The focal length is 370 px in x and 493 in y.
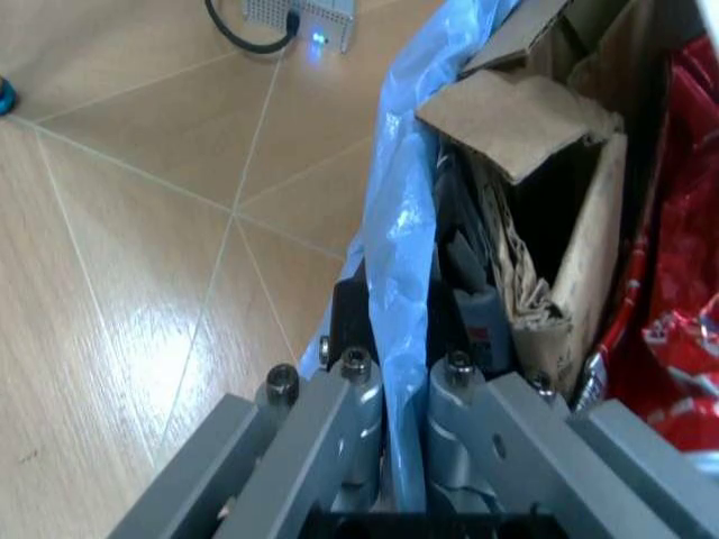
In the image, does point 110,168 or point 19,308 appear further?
point 110,168

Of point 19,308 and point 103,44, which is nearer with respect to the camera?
point 19,308

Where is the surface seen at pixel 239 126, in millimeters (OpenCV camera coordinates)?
(-129, -123, 406)

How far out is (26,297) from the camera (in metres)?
0.315

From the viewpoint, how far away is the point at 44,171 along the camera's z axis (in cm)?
34.0

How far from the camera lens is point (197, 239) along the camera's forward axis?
14.47 inches

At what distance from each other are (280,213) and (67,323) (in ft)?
0.679

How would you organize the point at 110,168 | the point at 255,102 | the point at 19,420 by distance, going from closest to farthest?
the point at 19,420, the point at 110,168, the point at 255,102

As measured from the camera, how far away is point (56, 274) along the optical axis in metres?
0.326

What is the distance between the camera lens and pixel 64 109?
35.7cm

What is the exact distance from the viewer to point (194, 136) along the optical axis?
1.277 feet

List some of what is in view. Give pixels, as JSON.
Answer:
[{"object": "crushed red can", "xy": [673, 281]}, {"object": "crinkly light-blue bag", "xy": [403, 236]}]

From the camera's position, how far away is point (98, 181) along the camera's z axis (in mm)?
352

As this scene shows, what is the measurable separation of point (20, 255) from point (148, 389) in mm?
143

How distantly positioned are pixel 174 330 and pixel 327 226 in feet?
0.574

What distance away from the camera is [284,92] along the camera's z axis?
0.431 meters

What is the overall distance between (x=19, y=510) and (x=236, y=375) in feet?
0.575

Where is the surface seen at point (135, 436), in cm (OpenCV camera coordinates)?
(-19.3, 10.8, 31.7)
